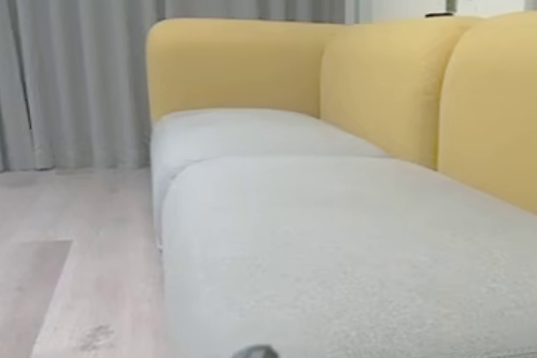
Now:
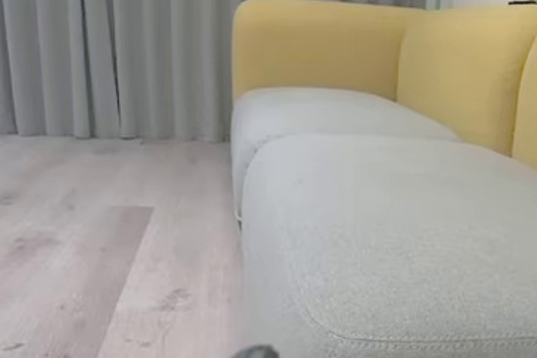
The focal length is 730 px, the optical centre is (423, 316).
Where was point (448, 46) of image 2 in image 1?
[367, 61]
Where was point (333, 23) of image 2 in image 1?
[250, 41]
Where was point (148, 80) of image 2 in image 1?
[61, 109]
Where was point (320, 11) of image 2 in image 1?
[236, 30]
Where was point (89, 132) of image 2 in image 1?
[2, 165]
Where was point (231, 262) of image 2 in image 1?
[156, 293]
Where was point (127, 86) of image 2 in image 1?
[40, 116]
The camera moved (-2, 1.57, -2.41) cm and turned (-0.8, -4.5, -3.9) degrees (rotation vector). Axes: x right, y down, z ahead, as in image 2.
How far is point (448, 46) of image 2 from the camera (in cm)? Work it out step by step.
Match in image 1: (367, 61)
Lens distortion: small
With the camera's turn undone = (367, 61) rotated by (0.8, 4.5, 3.9) degrees = (442, 49)
Shift in x = 442 - 448 = -6 px, too small to triangulate
Estimated depth ~ 210.9 cm
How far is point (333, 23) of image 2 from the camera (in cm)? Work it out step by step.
Match in image 1: (250, 41)
Lens distortion: small
With the camera's turn undone = (250, 41) rotated by (0.8, 4.5, 3.9) degrees = (328, 24)
Shift in x = 328 - 333 = -5 px, too small to triangulate
Estimated depth ~ 263.7 cm
